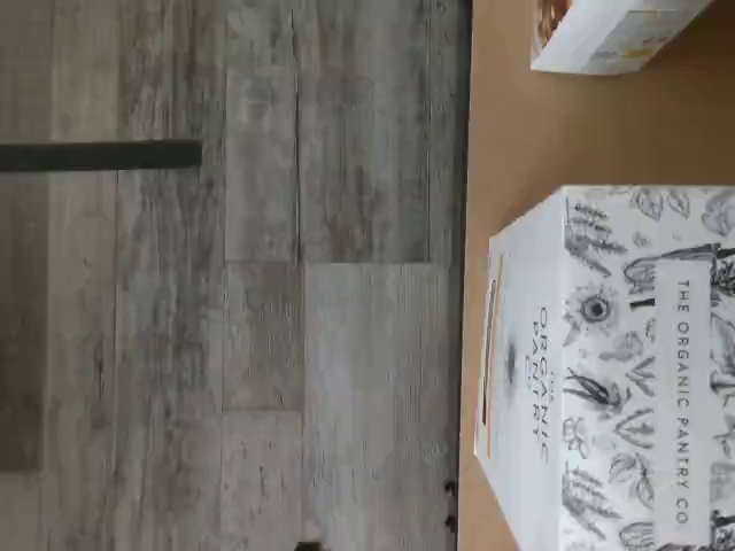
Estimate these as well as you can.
range to the grey plank floor near column 230, row 286: 457 mm
the surface at column 408, row 71 z distance from camera: 462 mm
viewer distance to the surface at column 426, row 185: 457 mm
distance from camera to the surface at column 419, row 201: 456 mm
the surface at column 438, row 149 observed depth: 458 mm
viewer distance to the surface at column 249, row 525: 452 mm
camera-to-surface at column 133, row 498 distance: 456 mm
